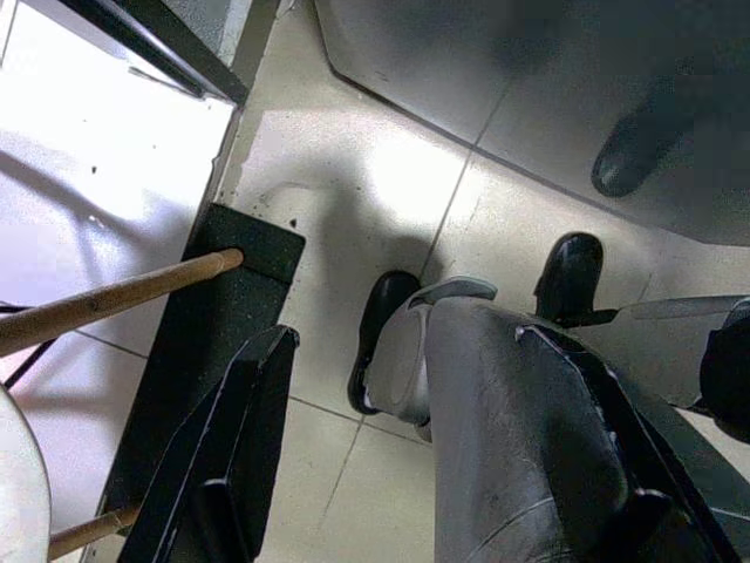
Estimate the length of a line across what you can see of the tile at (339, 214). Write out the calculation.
True size: about 26.7 cm
Endpoints: (229, 170), (427, 249)
Apparent size = sqrt((427 - 229)^2 + (249 - 170)^2) = 213 px
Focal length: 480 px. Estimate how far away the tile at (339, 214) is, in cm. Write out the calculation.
Depth = focal length * true size / apparent size = 480 * 26.7 / 213 = 60.2 cm
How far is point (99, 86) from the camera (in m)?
0.540
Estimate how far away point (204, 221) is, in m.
0.589
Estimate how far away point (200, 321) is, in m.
0.595
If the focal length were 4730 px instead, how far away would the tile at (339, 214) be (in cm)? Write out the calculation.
Depth = focal length * true size / apparent size = 4730 * 26.7 / 213 = 592.9 cm
